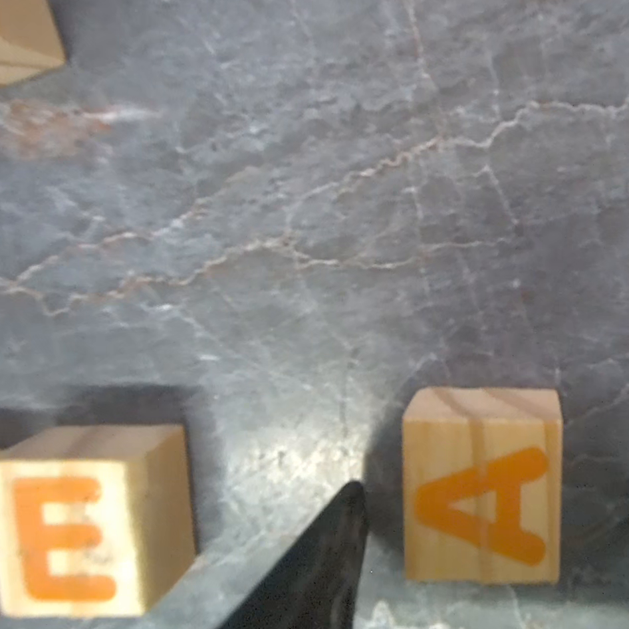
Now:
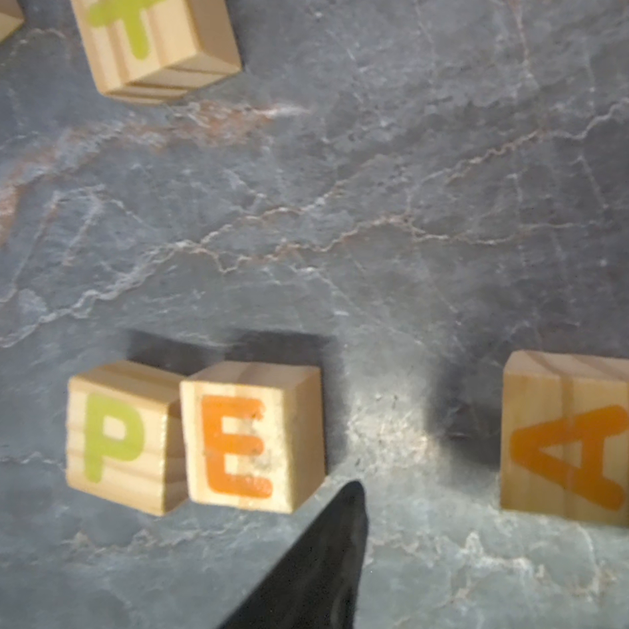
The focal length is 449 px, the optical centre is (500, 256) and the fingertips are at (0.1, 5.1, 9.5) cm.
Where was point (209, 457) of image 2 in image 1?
[26, 556]
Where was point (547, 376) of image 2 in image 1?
[453, 420]
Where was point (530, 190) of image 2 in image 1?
[431, 205]
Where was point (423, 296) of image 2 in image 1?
[310, 332]
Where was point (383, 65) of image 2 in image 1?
[251, 61]
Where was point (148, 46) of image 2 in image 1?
out of view
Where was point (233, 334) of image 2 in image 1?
[67, 392]
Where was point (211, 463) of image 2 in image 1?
[30, 564]
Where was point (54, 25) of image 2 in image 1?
out of view
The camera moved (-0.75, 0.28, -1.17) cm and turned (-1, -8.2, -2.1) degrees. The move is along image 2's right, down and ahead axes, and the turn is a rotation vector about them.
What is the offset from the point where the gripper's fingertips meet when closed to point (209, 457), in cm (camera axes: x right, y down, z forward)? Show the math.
In image 1: (26, 556)
Lens distortion: small
With the camera's turn undone = (26, 556) rotated by (1, 8.2, 2.1) degrees = (140, 495)
Disparity in x = 140 - 209 = -69 px
Pixels from centre = 140 - 500 = -360 px
Depth = (focal length · move right - pixels from centre · move ahead) / disparity = (449 · (-0.75) - (-360) · (-1.17)) / (-69) = (-336.75 - 421.2) / (-69) = -757.95 / (-69) = 11.0 cm
Right of the camera ≈ -7.2 cm
Down from the camera ≈ 4.6 cm
From the fingertips = (right, down, depth) - fingertips = (-7.2, 4.6, 11.0) - (0.1, 5.1, 9.5) = (-7.3, -0.5, 1.5) cm
Would closing now pinch that exact spot? no
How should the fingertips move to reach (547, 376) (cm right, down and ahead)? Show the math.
In image 1: (453, 420)
Lens distortion: small
With the camera's turn undone = (453, 420) rotated by (1, 8.2, 2.1) degrees = (512, 410)
Disparity in x = 512 - 547 = -35 px
Pixels from centre = 512 - 500 = 12 px
Depth = (focal length · move right - pixels from centre · move ahead) / disparity = (449 · (-0.75) - 12 · (-1.17)) / (-35) = (-336.75 - (-14.04)) / (-35) = -322.71 / (-35) = 9.2 cm
Right of the camera ≈ 1.0 cm
Down from the camera ≈ 2.3 cm
From the fingertips = (right, down, depth) - fingertips = (1.0, 2.3, 9.2) - (0.1, 5.1, 9.5) = (0.9, -2.8, -0.3) cm
Would closing now pinch that exact spot? no
